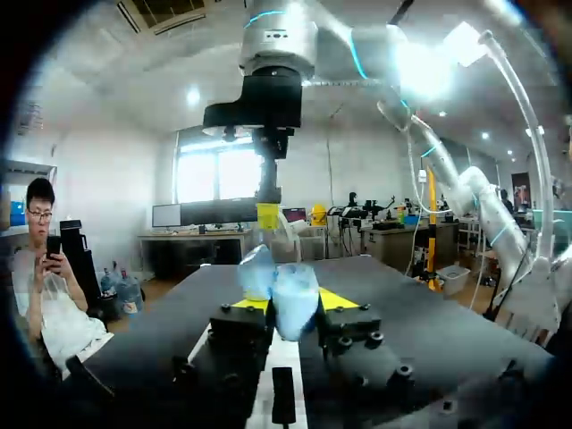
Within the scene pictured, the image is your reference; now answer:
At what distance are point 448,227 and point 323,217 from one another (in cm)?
154.3

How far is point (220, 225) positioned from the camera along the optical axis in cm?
244.7

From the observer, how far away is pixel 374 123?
2.769 meters

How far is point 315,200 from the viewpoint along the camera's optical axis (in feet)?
9.224

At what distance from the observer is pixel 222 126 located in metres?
0.168

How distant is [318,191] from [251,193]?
102.7cm

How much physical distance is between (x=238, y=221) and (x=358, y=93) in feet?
8.407

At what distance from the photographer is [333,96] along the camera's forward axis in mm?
2363

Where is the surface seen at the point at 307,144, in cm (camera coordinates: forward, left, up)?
(279.5, -21.2, 116.5)

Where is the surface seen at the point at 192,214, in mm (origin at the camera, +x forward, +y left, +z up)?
(2368, 1427, 49)

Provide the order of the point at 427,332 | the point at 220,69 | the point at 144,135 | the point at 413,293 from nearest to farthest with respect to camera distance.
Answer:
the point at 427,332 < the point at 413,293 < the point at 220,69 < the point at 144,135

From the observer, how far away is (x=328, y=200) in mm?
2811

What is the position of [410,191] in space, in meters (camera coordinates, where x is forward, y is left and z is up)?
(2.778, -2.004, 0.461)

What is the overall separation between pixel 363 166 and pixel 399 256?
1.783 metres

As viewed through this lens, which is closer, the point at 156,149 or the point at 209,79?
the point at 209,79

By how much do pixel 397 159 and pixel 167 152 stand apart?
3981 millimetres

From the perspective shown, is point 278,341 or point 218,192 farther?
point 218,192

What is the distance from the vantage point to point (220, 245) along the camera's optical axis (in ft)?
7.132

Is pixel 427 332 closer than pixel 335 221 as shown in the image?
Yes

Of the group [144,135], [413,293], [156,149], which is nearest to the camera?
[413,293]

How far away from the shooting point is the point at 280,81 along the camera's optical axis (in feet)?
0.537

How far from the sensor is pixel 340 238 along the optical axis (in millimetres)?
2484

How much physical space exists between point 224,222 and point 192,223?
0.489 meters
